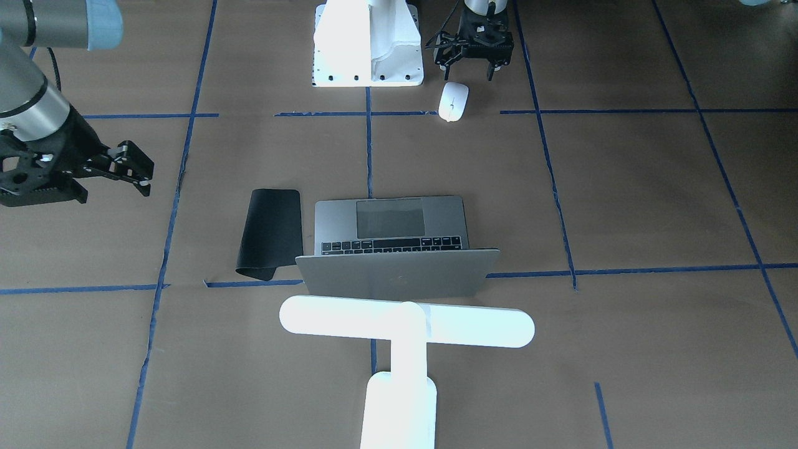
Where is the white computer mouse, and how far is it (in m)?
(454, 96), 1.001 m
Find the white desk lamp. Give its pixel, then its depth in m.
(400, 406), 0.421 m
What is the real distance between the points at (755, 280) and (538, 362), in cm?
49.5
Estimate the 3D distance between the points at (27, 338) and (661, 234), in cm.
123.2
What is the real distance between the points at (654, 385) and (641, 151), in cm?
51.5
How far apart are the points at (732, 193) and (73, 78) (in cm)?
152.9
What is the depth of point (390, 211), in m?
0.884
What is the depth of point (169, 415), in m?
0.724
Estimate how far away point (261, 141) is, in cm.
95.9
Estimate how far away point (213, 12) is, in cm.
110.6
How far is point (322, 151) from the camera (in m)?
0.957
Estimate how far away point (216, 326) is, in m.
0.786
